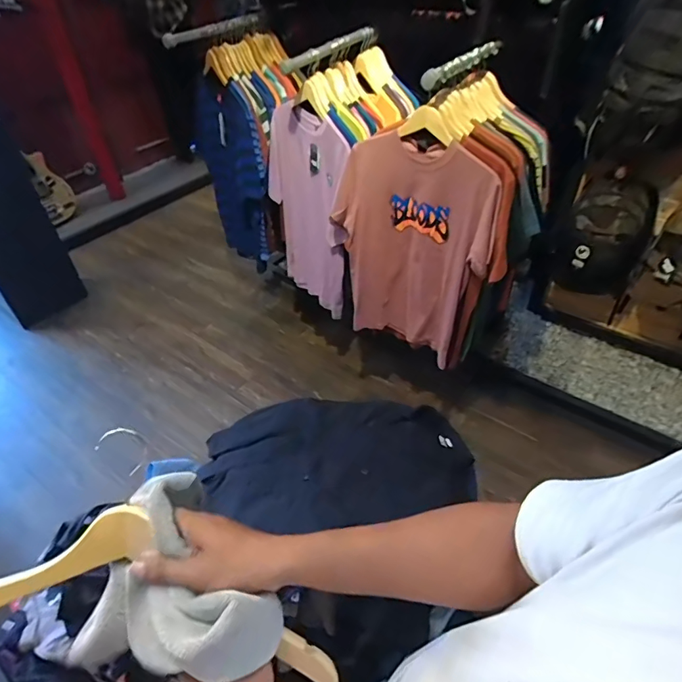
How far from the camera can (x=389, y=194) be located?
52.13 inches

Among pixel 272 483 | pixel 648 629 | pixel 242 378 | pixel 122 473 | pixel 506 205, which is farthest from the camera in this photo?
pixel 242 378

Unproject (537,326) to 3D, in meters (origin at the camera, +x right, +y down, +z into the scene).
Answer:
(0.927, -0.067, 2.138)

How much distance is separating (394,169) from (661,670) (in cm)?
122.5

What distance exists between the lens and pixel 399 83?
5.299 feet

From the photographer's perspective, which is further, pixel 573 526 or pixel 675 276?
pixel 675 276

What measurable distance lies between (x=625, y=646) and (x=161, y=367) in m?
2.092

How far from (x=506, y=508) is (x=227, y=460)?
776 millimetres

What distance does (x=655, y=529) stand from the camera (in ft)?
0.883

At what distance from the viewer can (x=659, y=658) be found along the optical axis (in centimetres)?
22.1

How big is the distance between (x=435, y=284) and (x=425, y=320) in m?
0.153

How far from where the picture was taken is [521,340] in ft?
6.778

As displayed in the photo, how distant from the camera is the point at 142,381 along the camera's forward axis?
206.8cm

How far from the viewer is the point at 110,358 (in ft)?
7.263

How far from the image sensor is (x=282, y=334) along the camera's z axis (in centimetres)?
229.6

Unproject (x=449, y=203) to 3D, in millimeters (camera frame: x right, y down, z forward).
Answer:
(297, -375, 1238)

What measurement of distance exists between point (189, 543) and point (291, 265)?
5.369ft

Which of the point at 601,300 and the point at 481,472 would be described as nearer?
the point at 481,472

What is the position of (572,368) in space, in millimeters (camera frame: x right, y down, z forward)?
(1001, 121, 1963)

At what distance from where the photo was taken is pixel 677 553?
0.250m

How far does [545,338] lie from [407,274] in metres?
0.986

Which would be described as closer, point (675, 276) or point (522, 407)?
point (675, 276)

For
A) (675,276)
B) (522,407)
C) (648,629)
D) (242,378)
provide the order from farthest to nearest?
(242,378) → (522,407) → (675,276) → (648,629)
